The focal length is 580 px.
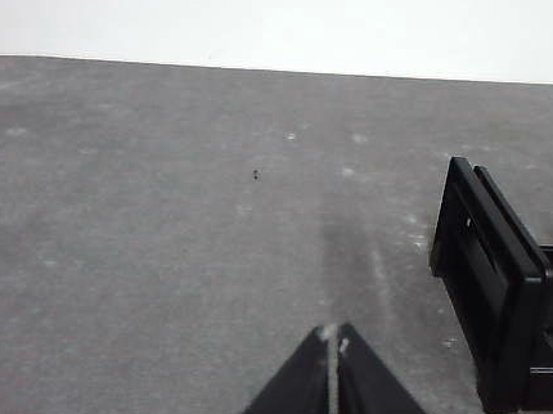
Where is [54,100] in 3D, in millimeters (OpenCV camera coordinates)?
(-218, -106, 606)

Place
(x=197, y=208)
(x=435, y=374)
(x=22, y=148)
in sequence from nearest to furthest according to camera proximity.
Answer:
(x=435, y=374)
(x=197, y=208)
(x=22, y=148)

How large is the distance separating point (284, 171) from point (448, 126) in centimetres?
20.1

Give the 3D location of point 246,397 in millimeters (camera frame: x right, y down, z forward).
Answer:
(-14, 90, 278)

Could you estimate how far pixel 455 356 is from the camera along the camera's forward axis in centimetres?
30.1

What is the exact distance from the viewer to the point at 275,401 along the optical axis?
0.09 metres

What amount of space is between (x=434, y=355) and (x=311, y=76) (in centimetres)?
47.3

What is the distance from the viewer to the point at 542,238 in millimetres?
402

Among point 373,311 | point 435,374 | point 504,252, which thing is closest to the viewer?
point 504,252

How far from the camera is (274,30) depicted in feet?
2.27

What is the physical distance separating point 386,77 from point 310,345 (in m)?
0.65

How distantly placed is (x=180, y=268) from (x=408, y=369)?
0.500 ft

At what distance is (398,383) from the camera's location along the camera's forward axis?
9.5 centimetres

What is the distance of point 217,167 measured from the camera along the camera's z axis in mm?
488

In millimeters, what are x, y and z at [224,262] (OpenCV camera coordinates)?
(-32, 35, 371)

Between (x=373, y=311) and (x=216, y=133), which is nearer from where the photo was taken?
(x=373, y=311)

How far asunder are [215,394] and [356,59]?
0.52 meters

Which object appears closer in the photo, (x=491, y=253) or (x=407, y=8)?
(x=491, y=253)

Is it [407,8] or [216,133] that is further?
[407,8]

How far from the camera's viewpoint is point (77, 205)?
43.1 cm

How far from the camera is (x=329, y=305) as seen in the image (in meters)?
0.34

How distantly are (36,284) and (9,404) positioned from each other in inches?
3.51

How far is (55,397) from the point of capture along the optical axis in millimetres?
279
